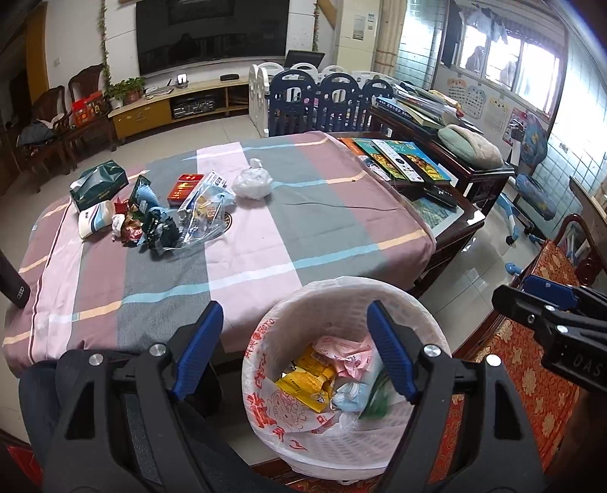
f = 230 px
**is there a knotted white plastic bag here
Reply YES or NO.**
YES

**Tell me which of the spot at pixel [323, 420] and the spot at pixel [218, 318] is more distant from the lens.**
spot at pixel [323, 420]

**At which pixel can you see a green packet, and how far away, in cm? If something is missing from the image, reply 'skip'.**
[99, 184], 39.9 centimeters

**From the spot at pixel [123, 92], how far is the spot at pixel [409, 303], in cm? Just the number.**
263.8

